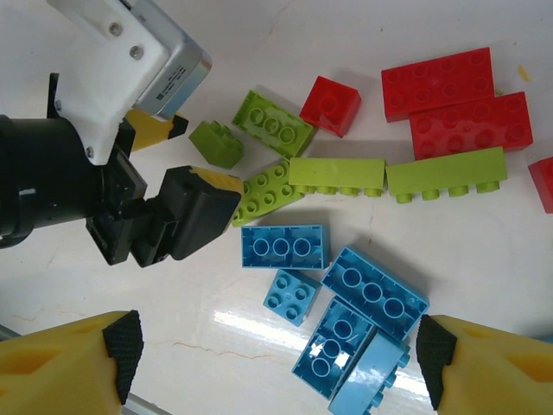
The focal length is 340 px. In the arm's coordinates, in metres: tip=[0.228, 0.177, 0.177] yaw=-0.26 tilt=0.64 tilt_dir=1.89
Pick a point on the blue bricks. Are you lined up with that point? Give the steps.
Blue bricks: pixel (362, 303)
Spot straight below the gripper: (360, 268)
Gap right in the picture ≈ 0.001 m
Gap up in the picture ≈ -0.024 m
Picture right, in the arm's axes = (cos(yaw), sin(yaw)) = (cos(-0.26), sin(-0.26)) = (0.966, -0.257)
Picture up, in the arm's axes = (-sin(yaw), cos(yaw)) = (0.257, 0.966)
Move = gap right × picture right + gap up × picture up = 0.001 × (0.966, -0.257) + (-0.024) × (0.257, 0.966) = (-0.005, -0.023) m
New position = tip + move = (0.228, 0.177) + (-0.005, -0.023) = (0.223, 0.154) m
Length of the move = √((-0.005)² + (-0.023)²) = 0.024 m
Lined up (within 0.02 m)? 0.024 ≥ 0.02, so no
